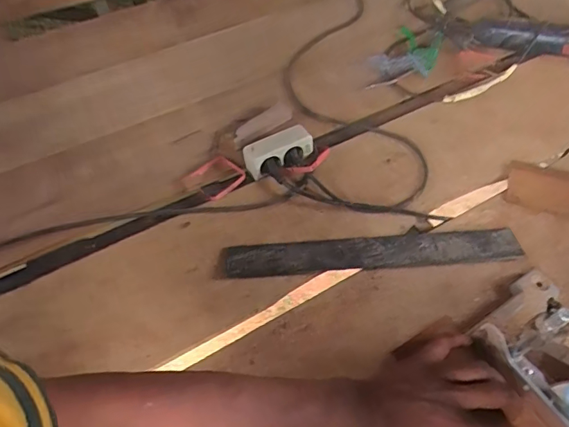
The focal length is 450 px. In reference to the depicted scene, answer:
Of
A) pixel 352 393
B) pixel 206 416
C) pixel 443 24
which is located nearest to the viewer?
pixel 206 416

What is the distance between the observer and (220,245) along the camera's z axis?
0.640 m

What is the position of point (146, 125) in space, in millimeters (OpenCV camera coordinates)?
(-234, -150, 763)

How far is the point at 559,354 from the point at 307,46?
0.676 metres

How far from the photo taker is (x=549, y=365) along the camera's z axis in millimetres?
526

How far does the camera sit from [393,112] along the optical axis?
2.679 ft

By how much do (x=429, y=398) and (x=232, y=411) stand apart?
0.603 feet

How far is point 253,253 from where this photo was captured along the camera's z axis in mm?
618

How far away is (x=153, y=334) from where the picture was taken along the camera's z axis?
0.574 m

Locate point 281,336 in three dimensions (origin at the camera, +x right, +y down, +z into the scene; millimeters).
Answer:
(-4, 154, 566)

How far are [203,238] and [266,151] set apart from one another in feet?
0.527

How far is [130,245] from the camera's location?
0.629 meters

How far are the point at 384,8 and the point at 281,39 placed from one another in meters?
0.219

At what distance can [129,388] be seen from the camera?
32.5cm

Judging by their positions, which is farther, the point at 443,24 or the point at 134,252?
the point at 443,24

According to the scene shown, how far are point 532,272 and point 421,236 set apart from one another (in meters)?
0.148

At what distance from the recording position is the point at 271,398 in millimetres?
380

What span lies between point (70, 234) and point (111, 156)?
15.0 centimetres

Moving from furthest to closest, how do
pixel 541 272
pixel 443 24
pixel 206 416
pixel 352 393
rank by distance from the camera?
pixel 443 24 > pixel 541 272 > pixel 352 393 > pixel 206 416

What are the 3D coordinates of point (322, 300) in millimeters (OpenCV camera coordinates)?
(50, 115, 594)

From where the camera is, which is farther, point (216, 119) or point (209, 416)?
point (216, 119)

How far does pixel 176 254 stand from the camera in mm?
627

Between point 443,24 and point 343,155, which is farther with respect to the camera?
point 443,24
